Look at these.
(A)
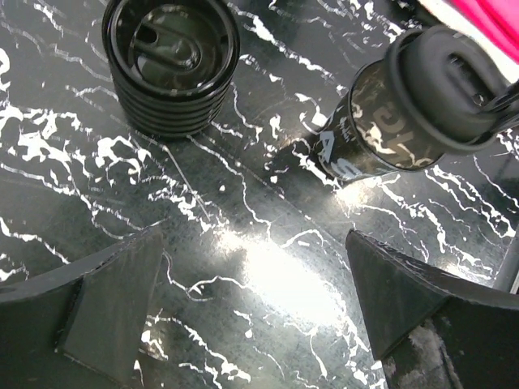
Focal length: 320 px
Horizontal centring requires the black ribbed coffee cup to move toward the right.
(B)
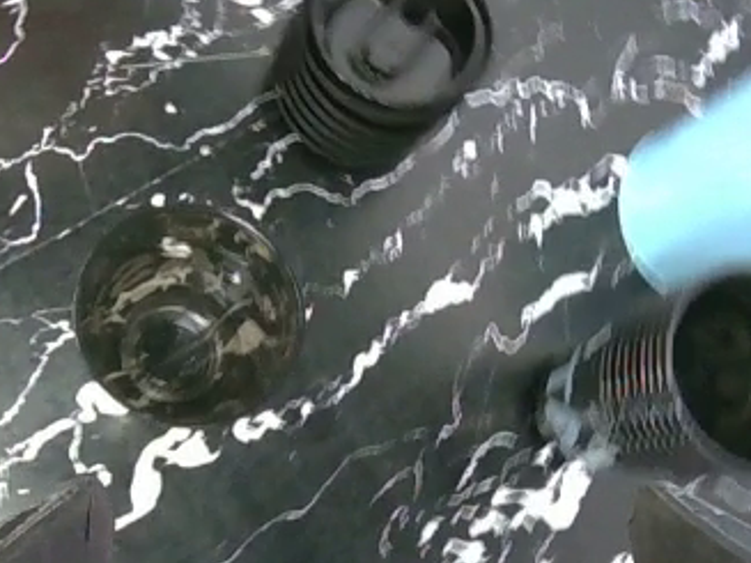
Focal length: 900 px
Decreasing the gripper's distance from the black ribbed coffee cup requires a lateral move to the right.
